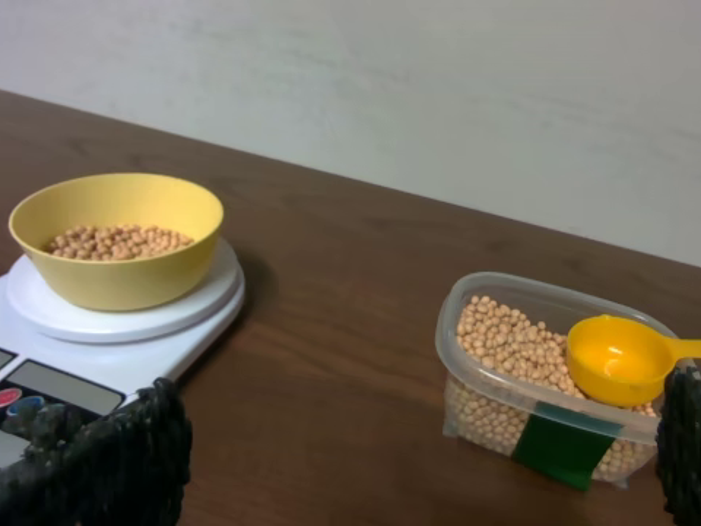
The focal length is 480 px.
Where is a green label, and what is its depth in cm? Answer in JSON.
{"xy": [560, 447], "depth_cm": 26.9}
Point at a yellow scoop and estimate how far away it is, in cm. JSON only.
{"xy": [625, 357], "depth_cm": 31.1}
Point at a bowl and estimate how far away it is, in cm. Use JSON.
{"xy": [108, 199], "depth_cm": 33.7}
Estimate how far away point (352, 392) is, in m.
0.32
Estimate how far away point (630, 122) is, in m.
0.52
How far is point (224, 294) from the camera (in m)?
0.34
